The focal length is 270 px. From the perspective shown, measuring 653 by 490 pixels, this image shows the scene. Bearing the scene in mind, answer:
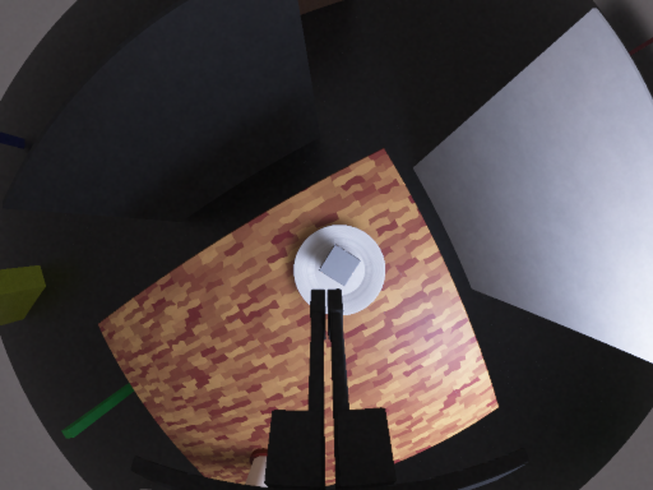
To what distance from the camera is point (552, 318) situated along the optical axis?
60.3cm

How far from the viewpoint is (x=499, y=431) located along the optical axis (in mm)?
1226

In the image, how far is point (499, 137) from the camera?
0.535 m

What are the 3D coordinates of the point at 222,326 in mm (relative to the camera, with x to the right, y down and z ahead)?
(-206, 160, 483)

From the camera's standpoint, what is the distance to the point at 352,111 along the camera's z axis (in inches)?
47.26

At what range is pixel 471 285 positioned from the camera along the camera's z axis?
3.919 feet

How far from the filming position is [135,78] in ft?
1.145

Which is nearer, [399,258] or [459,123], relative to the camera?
[399,258]

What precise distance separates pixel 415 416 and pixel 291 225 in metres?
0.484

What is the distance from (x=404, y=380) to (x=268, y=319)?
0.300 metres

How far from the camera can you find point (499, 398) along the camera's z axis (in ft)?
4.001

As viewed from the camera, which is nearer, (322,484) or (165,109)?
(322,484)

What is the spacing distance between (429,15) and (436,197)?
4.094 feet

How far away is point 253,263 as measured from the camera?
477 millimetres

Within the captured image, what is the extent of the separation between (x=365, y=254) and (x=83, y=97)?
620 millimetres

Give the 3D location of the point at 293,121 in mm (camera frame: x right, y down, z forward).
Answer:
(-122, -463, 924)

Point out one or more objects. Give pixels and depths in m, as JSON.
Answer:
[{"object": "cube", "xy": [339, 264], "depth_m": 0.416}, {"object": "plate", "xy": [362, 278], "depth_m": 0.467}]
